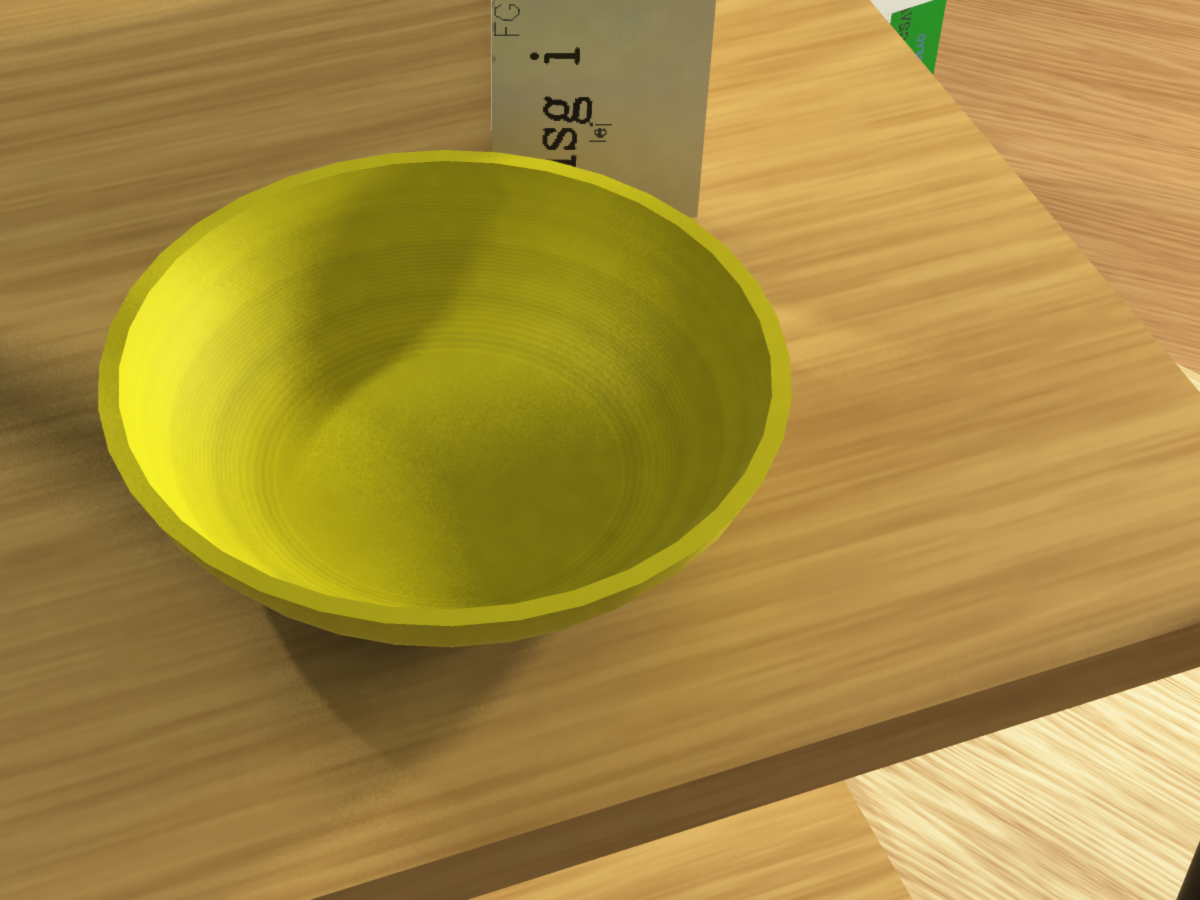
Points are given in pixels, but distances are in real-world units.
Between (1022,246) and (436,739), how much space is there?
0.153m

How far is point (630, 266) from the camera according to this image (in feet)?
1.195

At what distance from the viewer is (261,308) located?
36.0 cm

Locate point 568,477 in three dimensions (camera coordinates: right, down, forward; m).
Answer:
(-0.005, 0.004, 0.349)

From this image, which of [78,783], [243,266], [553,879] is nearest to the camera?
[78,783]

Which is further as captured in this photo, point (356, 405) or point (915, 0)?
point (915, 0)

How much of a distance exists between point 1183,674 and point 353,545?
35.6cm

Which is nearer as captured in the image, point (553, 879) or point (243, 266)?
point (243, 266)

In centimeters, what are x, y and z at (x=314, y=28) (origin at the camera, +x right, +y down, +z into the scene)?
(-5.7, -8.5, 44.0)

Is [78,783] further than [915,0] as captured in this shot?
No

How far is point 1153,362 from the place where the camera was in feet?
1.243

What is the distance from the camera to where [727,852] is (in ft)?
1.843

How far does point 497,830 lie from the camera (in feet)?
1.003

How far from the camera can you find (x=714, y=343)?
0.352m

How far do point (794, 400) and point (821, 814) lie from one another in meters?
0.228

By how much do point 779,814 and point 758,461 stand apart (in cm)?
26.8

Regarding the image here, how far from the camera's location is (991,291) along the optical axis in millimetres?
390

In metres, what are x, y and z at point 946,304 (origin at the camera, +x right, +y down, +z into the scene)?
(0.061, -0.026, 0.388)

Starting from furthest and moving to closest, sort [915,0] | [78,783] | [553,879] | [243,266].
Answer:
[915,0] → [553,879] → [243,266] → [78,783]

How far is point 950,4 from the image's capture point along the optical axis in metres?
0.863

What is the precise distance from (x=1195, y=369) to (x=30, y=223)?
1.444ft

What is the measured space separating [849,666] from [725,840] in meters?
0.245

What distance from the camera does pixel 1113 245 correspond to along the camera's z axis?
2.498 feet
